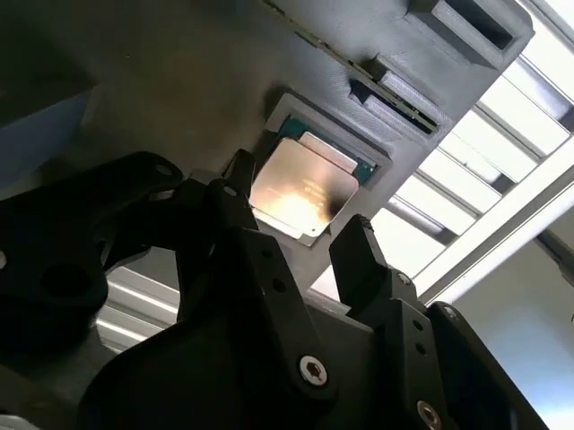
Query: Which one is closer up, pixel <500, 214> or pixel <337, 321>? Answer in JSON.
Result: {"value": "pixel <337, 321>"}
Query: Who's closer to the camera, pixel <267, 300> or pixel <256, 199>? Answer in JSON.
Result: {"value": "pixel <267, 300>"}
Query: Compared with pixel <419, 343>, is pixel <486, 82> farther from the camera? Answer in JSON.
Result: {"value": true}
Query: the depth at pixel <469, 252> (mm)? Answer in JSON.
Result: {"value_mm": 208}
